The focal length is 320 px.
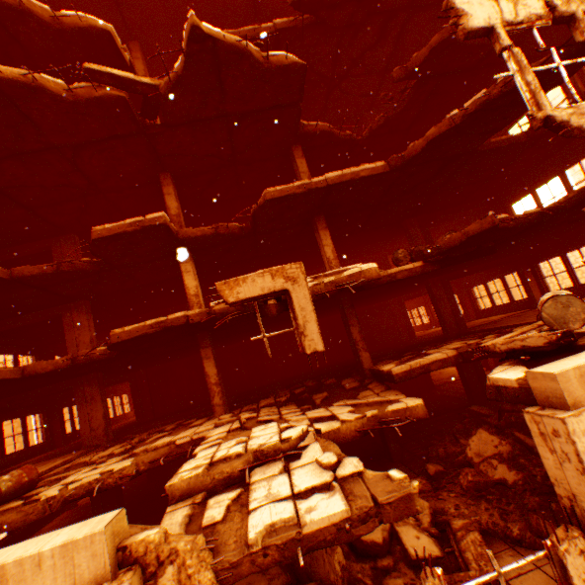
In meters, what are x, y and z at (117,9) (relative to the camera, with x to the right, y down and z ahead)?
(-6.33, -10.24, 11.53)

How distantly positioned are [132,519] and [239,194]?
44.9 feet

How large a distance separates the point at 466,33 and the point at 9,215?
14.5 meters

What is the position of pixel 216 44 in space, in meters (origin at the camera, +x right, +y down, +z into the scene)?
(-1.83, -6.01, 7.71)

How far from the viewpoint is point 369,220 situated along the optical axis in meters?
13.7

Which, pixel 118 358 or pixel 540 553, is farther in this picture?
pixel 118 358

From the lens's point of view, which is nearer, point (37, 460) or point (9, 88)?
point (9, 88)

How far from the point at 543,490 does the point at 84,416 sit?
14.2 meters

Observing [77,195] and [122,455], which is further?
[77,195]

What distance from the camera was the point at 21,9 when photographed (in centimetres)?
789

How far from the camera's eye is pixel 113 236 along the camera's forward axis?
9.05 m

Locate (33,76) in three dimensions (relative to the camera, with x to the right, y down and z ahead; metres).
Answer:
(-6.03, -5.03, 7.44)

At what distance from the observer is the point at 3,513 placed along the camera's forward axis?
19.6ft

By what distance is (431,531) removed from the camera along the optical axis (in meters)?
5.78

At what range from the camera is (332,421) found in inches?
238

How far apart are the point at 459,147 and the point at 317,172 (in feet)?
21.7

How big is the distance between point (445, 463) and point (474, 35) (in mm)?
9096

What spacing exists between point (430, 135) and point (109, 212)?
12139 mm

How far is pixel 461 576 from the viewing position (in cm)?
484

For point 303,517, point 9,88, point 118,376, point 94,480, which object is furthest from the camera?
point 118,376

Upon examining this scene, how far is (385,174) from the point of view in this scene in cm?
1005

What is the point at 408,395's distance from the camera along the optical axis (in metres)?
18.0

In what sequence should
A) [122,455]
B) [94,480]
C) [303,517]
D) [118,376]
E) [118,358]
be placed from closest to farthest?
[303,517], [94,480], [122,455], [118,358], [118,376]
